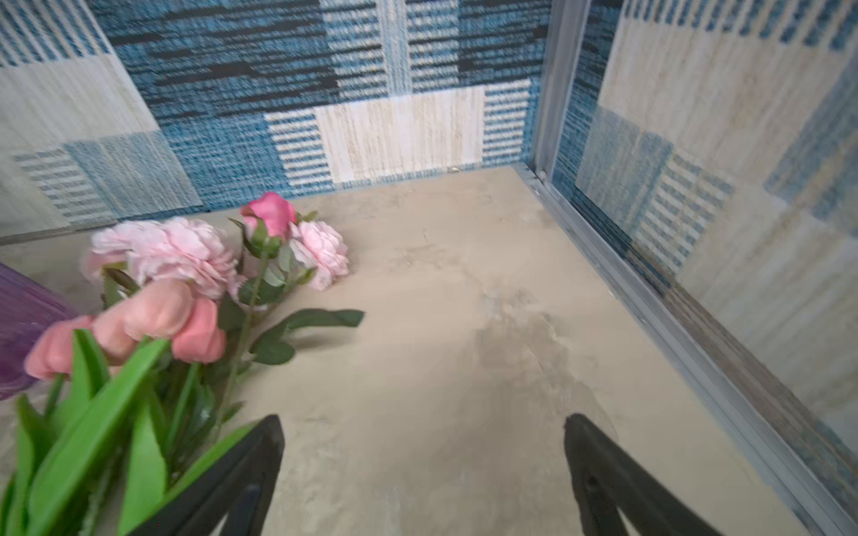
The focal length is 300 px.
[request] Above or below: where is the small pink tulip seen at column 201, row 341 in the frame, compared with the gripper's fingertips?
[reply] above
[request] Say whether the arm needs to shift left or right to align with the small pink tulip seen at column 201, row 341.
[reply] left
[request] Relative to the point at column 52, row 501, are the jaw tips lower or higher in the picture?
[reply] higher
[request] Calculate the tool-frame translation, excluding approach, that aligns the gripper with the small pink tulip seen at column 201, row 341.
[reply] left by 6.6 inches, then down by 2.3 inches
